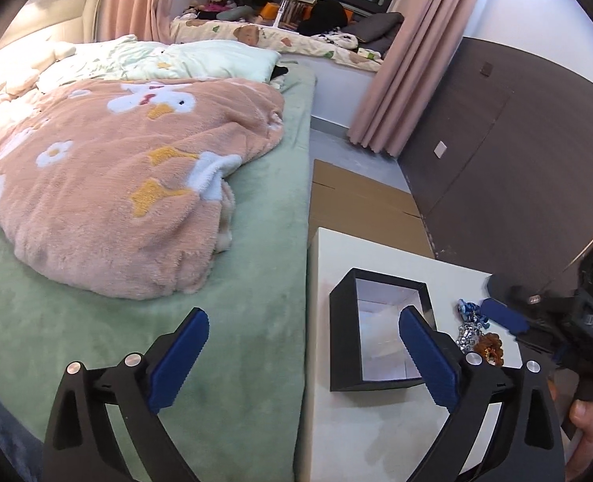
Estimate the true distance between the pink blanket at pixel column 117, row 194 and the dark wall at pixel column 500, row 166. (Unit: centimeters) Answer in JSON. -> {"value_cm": 125.0}
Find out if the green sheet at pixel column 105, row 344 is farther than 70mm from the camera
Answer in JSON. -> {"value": true}
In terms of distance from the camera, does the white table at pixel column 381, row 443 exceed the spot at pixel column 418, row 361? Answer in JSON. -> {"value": true}
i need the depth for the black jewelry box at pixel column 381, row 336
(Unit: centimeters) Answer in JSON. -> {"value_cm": 26.5}
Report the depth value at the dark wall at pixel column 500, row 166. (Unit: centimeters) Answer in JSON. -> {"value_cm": 75.4}
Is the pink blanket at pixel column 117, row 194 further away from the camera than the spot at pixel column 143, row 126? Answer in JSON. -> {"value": false}
